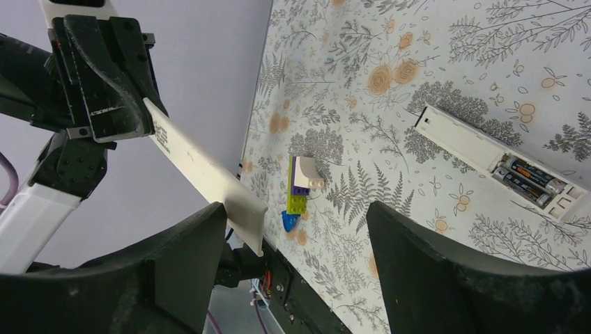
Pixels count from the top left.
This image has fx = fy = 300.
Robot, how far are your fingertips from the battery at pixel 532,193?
199 millimetres in a straight line.

